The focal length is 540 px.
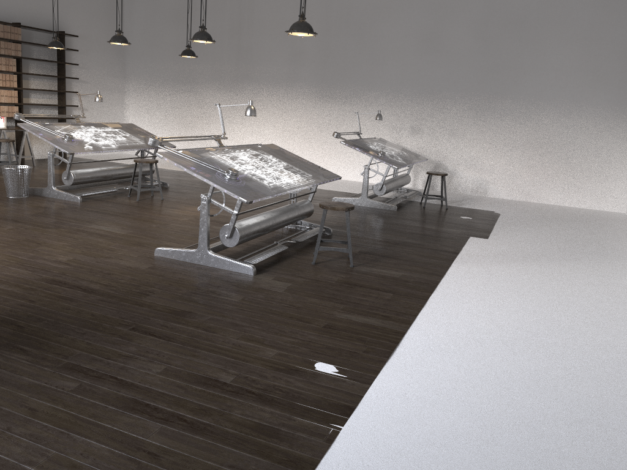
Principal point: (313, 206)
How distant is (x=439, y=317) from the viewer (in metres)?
3.70

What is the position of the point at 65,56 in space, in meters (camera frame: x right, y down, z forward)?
(-4.87, -2.94, 10.64)

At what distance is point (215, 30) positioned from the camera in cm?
1133

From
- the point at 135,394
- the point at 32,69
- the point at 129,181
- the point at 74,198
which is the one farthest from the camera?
the point at 32,69

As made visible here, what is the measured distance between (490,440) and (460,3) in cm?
859

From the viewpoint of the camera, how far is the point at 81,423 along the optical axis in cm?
224

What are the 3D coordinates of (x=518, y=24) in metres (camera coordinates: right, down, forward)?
(3.43, -3.05, 9.09)

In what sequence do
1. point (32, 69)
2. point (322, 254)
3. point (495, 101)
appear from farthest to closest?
point (32, 69)
point (495, 101)
point (322, 254)

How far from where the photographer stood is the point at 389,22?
991 centimetres

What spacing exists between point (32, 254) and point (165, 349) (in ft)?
7.12

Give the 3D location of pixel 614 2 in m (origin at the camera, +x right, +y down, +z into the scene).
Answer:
(4.72, -3.21, 8.51)

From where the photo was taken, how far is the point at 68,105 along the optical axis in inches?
424

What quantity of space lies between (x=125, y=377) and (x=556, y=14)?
8.84m

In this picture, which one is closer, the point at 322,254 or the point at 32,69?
the point at 322,254

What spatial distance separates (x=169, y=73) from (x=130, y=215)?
659 cm

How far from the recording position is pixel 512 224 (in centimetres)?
720

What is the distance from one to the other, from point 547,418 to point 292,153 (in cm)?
412

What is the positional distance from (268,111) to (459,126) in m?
3.85

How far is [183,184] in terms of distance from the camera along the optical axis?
868cm

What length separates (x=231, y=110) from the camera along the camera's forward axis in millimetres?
11452

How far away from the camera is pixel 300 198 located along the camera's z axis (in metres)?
8.12

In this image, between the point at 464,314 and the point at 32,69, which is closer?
the point at 464,314

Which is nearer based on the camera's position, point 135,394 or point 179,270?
point 135,394
